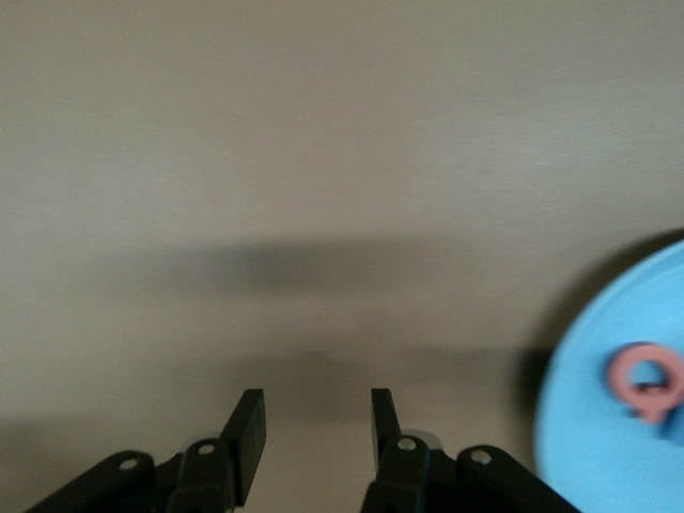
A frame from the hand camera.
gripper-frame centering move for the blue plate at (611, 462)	right by 15 centimetres / down by 5 centimetres
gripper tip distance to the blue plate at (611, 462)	16 centimetres
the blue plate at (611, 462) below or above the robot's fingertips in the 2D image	below
